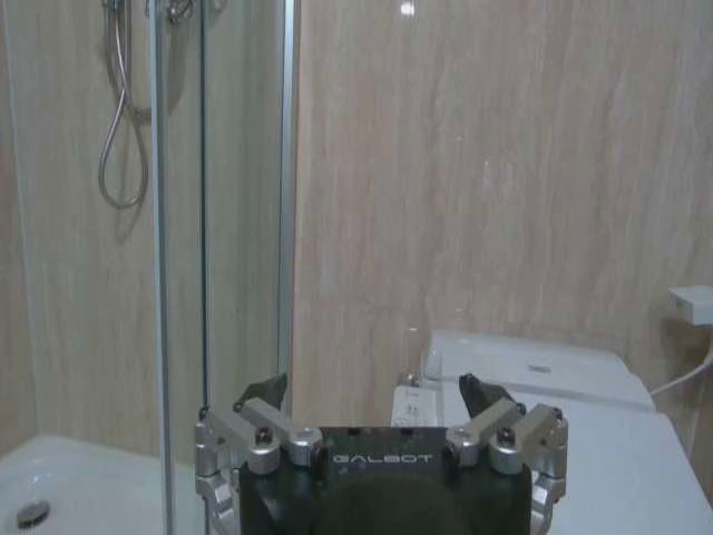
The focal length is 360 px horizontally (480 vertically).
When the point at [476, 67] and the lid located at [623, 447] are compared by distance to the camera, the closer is the lid located at [623, 447].
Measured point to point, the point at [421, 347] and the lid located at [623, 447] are 45.6 cm apart.
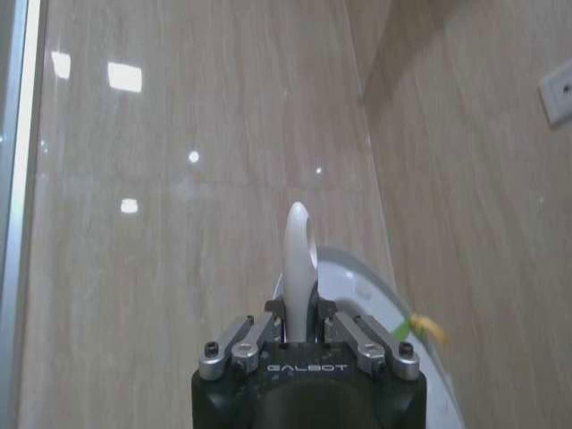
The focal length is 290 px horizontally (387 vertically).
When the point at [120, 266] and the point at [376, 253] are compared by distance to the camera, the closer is the point at [120, 266].
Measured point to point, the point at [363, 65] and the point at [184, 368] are 112.6 cm apart.
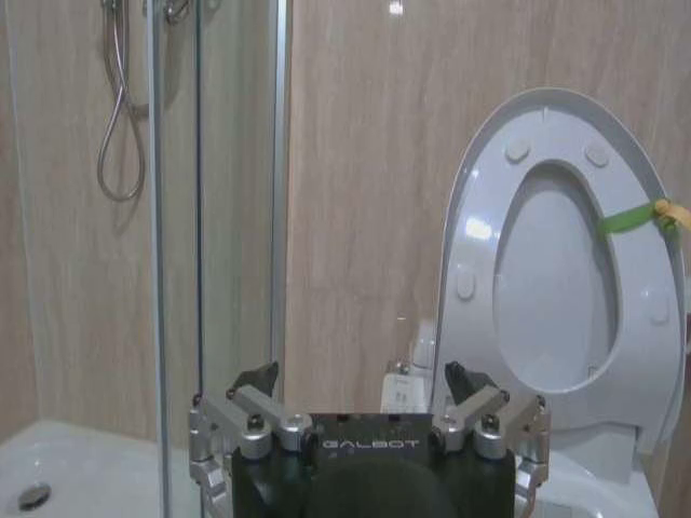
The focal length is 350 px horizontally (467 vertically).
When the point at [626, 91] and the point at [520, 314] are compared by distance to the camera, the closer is the point at [520, 314].
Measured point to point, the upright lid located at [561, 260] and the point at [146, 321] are 109.4 cm apart.
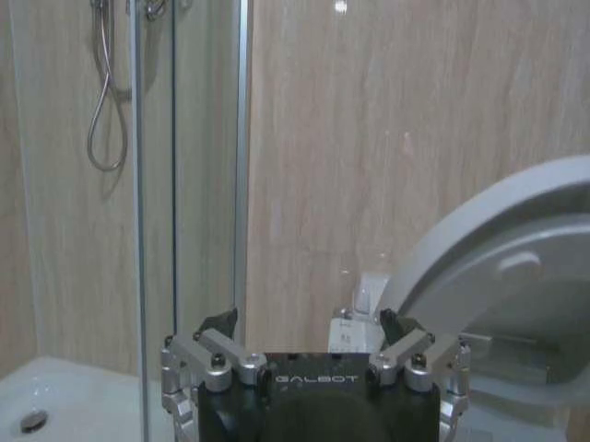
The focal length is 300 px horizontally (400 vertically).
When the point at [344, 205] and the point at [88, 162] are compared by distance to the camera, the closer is the point at [344, 205].
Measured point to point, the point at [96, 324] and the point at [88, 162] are 45.4 cm apart.
